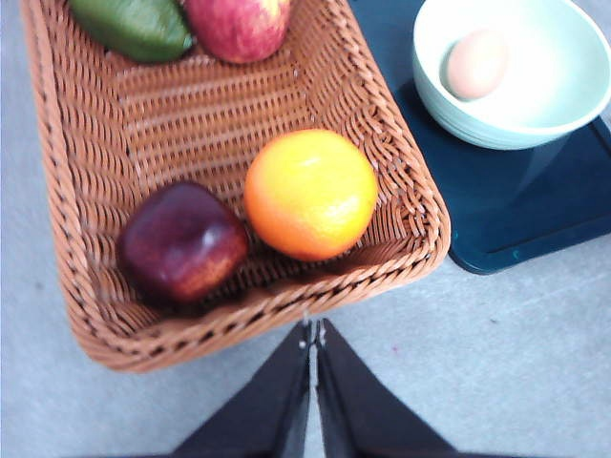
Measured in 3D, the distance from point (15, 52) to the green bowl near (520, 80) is 392 mm.
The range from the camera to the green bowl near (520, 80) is 349 mm.
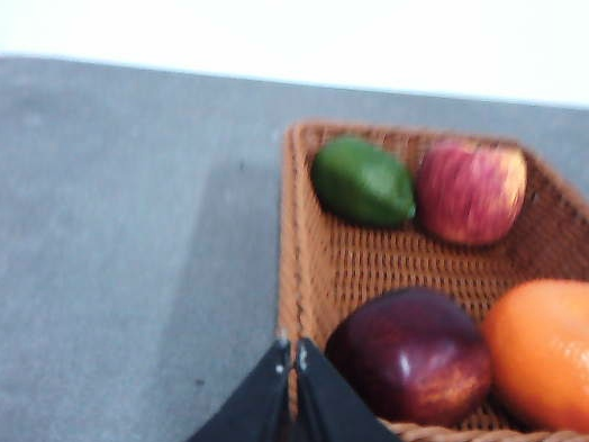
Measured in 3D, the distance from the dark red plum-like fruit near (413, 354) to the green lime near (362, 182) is 172 mm.
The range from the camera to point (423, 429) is 167 mm.
